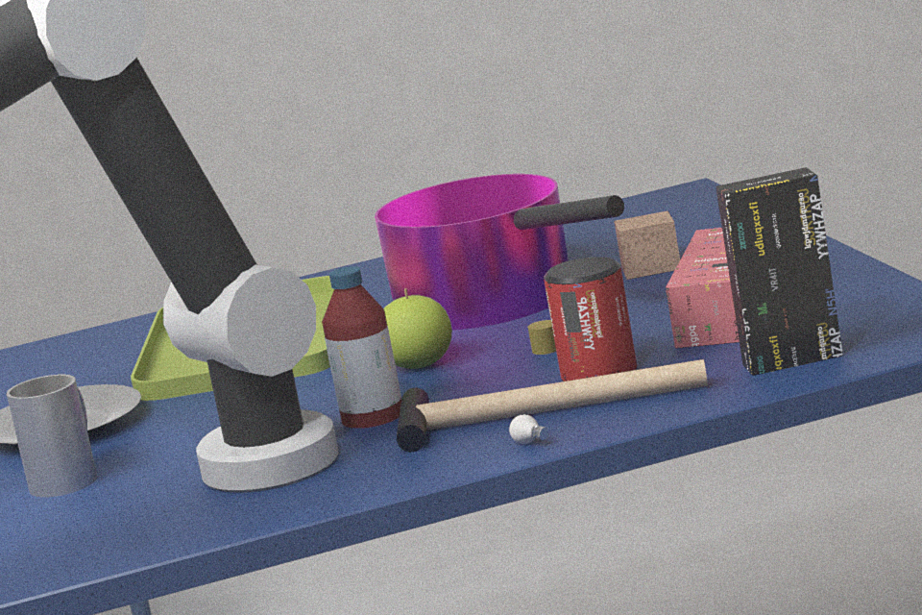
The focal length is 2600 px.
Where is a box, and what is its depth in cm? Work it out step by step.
Location: (647, 245)
Opposite edges: (642, 215), (653, 274)
Size in pixels = √((653 − 642)² + (274 − 215)²) = 60 px
Physical size ≈ 6.5 cm
Distance = focal length × physical size ÷ size in pixels = 2600 × 6.5 ÷ 60 = 281.7 cm
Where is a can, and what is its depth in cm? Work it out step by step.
Location: (590, 318)
Opposite edges: (580, 258), (599, 375)
Size in pixels = √((599 − 580)² + (375 − 258)²) = 119 px
Physical size ≈ 11.5 cm
Distance = focal length × physical size ÷ size in pixels = 2600 × 11.5 ÷ 119 = 251.3 cm
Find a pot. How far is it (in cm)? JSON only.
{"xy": [485, 251], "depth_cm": 270.7}
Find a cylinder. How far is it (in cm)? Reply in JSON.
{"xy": [542, 337], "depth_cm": 259.5}
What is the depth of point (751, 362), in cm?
241.7
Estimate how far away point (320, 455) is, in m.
2.367
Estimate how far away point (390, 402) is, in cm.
247.6
